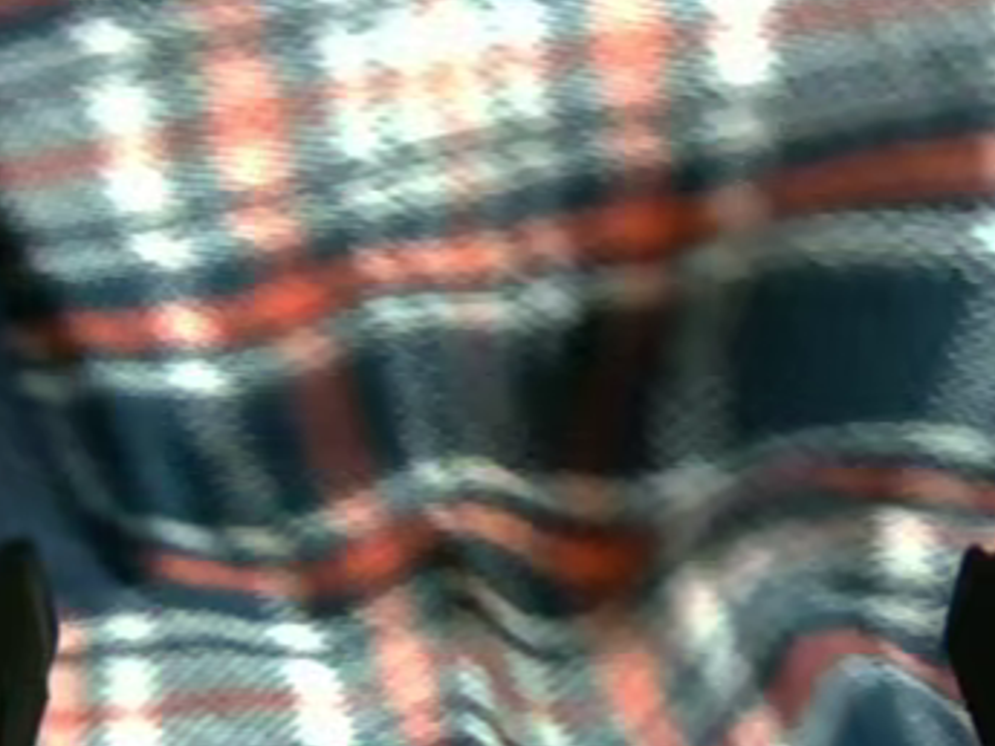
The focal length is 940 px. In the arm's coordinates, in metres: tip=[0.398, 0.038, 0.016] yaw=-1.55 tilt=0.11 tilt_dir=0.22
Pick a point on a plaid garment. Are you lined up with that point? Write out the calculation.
Plaid garment: pixel (715, 146)
Where the gripper would land: (527, 473)
Offset right in the image ≈ 0.020 m
Offset up in the image ≈ 0.041 m
Image right, in the arm's axes = (cos(yaw), sin(yaw)) = (cos(-1.55), sin(-1.55)) = (0.021, -1.000)
Image up, in the arm's axes = (-sin(yaw), cos(yaw)) = (1.000, 0.021)
Move = offset right * image right + offset up * image up = 0.020 * (0.021, -1.000) + 0.041 * (1.000, 0.021) = (0.041, -0.019) m
Target = tip + move = (0.398, 0.038) + (0.041, -0.019) = (0.439, 0.019) m
Length of the move = sqrt(0.041^2 + (-0.019)^2) = 0.045 m
Lined up (within 0.02 m)? 0.045 >= 0.02, so no
